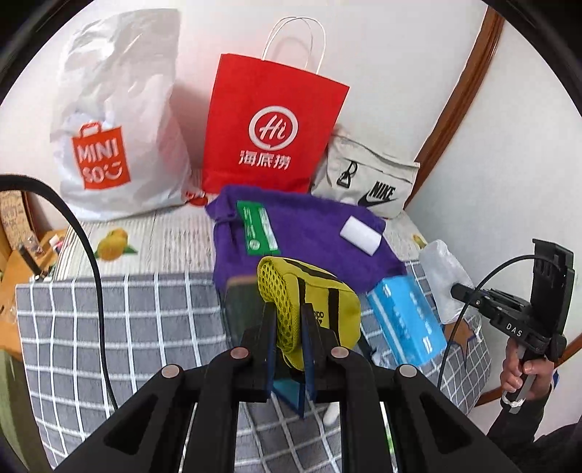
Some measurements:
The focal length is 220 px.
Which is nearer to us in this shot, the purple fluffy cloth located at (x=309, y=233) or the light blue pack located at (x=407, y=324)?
The light blue pack
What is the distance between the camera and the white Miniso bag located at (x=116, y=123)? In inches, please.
About 6.9 in
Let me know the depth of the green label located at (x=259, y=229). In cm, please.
About 38.9 cm
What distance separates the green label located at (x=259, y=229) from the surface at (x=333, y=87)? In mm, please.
About 288 mm
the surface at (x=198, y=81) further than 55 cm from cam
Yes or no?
No
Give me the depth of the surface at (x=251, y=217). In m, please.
About 0.400 m
